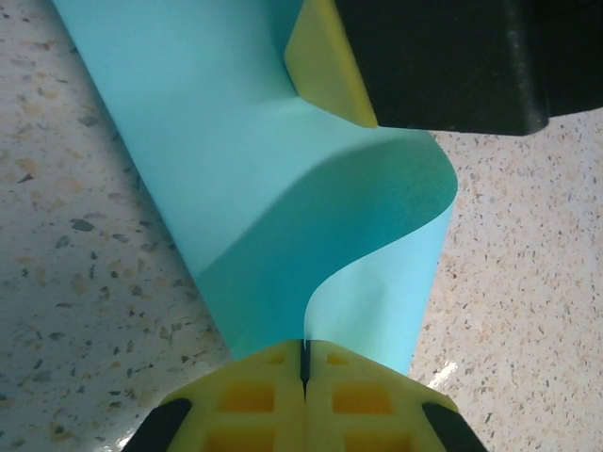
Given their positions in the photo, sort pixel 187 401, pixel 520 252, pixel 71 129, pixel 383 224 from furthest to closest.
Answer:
pixel 520 252 > pixel 383 224 > pixel 71 129 > pixel 187 401

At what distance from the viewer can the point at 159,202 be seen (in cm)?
10.0

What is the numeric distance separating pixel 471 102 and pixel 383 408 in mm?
63

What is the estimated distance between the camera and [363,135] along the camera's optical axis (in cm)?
12.6

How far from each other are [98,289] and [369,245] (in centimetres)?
8.1

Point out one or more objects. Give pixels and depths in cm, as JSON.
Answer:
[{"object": "sheet", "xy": [253, 188], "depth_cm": 11.1}]

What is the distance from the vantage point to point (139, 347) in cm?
9.9

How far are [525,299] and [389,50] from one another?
15.8cm

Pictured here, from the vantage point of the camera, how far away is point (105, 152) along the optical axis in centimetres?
9.4

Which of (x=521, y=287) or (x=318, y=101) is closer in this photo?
(x=318, y=101)

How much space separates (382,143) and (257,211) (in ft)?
0.17

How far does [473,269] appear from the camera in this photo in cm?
16.2

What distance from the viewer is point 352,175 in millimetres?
125

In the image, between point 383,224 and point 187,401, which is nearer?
point 187,401

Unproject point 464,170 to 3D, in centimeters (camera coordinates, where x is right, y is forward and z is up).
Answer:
(7.0, 15.8, 2.4)

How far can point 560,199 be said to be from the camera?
0.20 metres

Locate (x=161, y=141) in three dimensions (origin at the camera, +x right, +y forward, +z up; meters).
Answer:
(-0.038, 0.098, 0.023)

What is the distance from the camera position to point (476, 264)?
16.3 centimetres
